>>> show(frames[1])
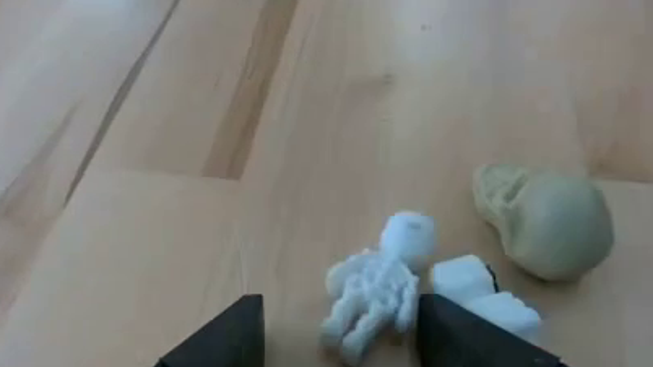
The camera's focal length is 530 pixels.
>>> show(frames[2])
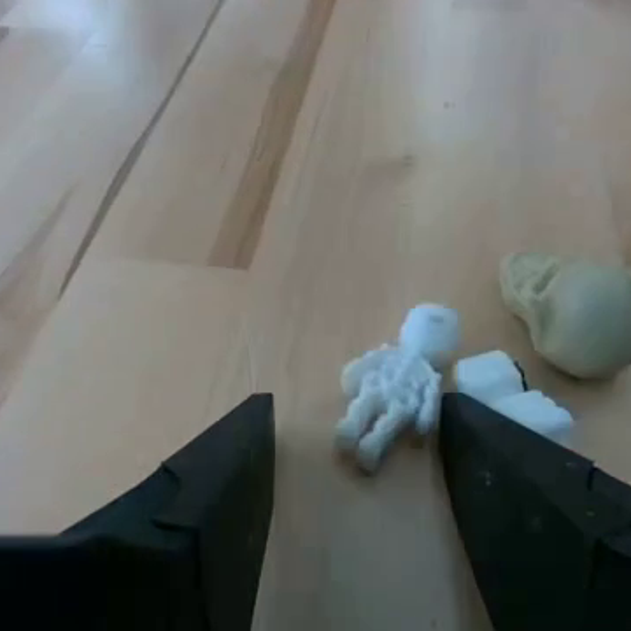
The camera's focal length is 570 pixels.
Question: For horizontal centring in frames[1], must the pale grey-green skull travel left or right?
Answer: left

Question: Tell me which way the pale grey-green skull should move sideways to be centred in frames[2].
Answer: left

